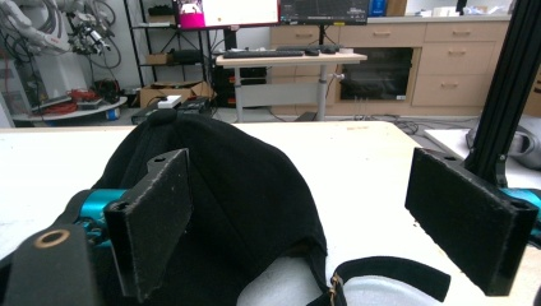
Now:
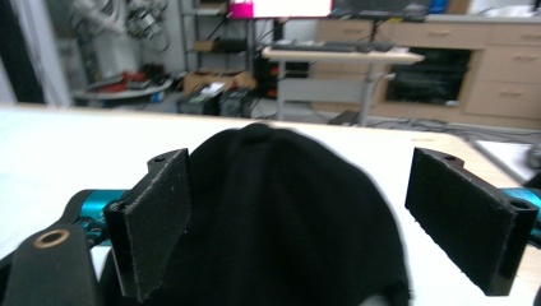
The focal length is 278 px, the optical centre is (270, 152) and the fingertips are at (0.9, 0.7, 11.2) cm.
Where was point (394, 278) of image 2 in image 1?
[304, 235]
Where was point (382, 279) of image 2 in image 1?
[292, 237]
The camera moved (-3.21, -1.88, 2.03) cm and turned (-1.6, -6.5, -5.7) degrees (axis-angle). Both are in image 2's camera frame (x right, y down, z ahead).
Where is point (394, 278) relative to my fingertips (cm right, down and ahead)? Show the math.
Match in image 1: (304, 235)
Lens distortion: small
Without the rotation = (304, 235) rotated by (1.6, 6.5, 5.7) degrees = (328, 233)
Shift in x = 328 − 394 = -66 px
Pixels from centre = 328 − 270 = 58 px
Depth = (focal length × move right − pixels from centre × move ahead) ÷ shift = (278 × (-3.21) − 58 × 2.03) ÷ (-66) = (-892.38 − 117.74) ÷ (-66) = -1010.12 ÷ (-66) = 15.3 cm
Right of the camera = (x − centre x) × depth ÷ focal length = (394 − 270) × 15.3 ÷ 278 = 6.8 cm
Down from the camera = (y − centre y) × depth ÷ focal length = (278 − 152) × 15.3 ÷ 278 = 6.9 cm
Offset = (right, down, depth) − fingertips = (6.8, 6.9, 15.3) − (0.9, 0.7, 11.2) = (5.9, 6.2, 4.1) cm
Between the fingers? no
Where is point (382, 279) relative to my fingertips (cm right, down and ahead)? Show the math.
Match in image 1: (292, 237)
Lens distortion: small
Without the rotation = (292, 237) rotated by (1.6, 6.5, 5.7) degrees = (316, 233)
Shift in x = 316 − 382 = -66 px
Pixels from centre = 316 − 270 = 46 px
Depth = (focal length × move right − pixels from centre × move ahead) ÷ shift = (278 × (-3.21) − 46 × 2.03) ÷ (-66) = (-892.38 − 93.38) ÷ (-66) = -985.76 ÷ (-66) = 14.9 cm
Right of the camera = (x − centre x) × depth ÷ focal length = (382 − 270) × 14.9 ÷ 278 = 6.0 cm
Down from the camera = (y − centre y) × depth ÷ focal length = (279 − 152) × 14.9 ÷ 278 = 6.8 cm
Offset = (right, down, depth) − fingertips = (6.0, 6.8, 14.9) − (0.9, 0.7, 11.2) = (5.1, 6.1, 3.7) cm
Between the fingers? no
